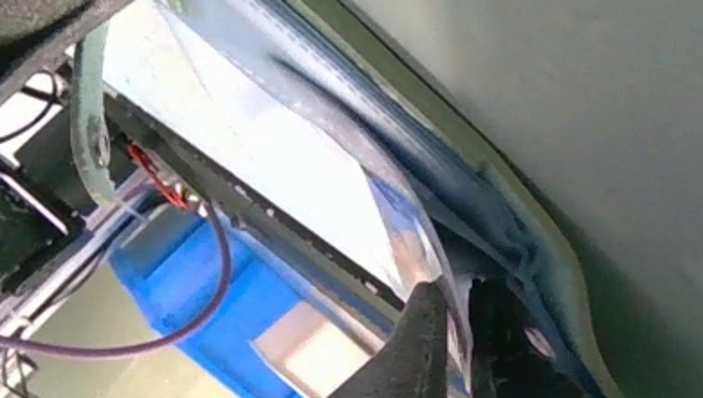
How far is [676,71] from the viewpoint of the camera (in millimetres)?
55

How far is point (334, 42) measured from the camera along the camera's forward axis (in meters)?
0.10

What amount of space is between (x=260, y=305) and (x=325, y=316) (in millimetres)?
123

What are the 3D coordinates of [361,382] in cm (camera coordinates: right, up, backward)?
(0.2, -2.2, -9.4)

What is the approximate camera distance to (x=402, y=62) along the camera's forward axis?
0.309 feet

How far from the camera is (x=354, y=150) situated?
124mm

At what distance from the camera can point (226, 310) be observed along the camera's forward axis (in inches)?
30.32

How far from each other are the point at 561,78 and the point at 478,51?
0.01 metres

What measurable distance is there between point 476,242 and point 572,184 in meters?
0.03

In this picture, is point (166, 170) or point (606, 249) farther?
point (166, 170)

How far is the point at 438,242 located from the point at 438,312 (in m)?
0.01

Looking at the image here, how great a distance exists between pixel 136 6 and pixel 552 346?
0.15 meters

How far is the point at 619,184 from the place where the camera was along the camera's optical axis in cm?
7.6

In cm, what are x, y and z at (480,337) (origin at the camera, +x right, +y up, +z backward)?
(1.9, -2.0, -10.8)

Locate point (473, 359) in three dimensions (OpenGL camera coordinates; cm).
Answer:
(1.6, -2.1, -9.9)

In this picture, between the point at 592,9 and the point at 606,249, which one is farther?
the point at 606,249

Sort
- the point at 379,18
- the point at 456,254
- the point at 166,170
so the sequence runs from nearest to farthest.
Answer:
1. the point at 379,18
2. the point at 456,254
3. the point at 166,170

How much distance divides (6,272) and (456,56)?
0.47 metres

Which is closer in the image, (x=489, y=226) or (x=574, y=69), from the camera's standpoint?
(x=574, y=69)

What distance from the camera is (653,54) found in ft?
0.18

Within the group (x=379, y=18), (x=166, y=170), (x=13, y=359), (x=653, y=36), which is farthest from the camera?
(x=13, y=359)

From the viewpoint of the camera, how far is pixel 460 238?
115 millimetres

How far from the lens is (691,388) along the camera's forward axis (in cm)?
10.8
